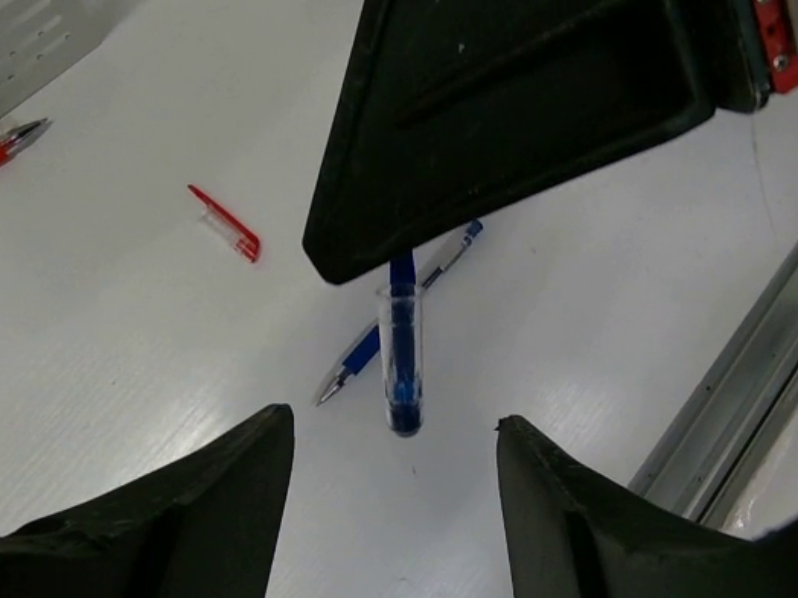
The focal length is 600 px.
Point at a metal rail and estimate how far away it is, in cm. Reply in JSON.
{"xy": [782, 352], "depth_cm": 39.9}
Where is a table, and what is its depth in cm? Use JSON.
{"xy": [340, 519], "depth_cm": 31.8}
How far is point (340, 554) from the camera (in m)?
0.32
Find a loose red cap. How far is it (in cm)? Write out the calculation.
Position in the image: (226, 224)
Edge pixels: (193, 196), (259, 254)
Size in the image = sqrt((259 - 193)^2 + (254 - 196)^2) = 88 px
Actual size ≈ 4.6 cm
Distance = focal length * actual size / size in the image = 600 * 4.6 / 88 = 31.4 cm
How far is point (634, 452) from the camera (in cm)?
36.2
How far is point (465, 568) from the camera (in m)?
0.33
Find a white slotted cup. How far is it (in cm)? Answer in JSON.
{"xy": [5, 40], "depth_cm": 26.0}
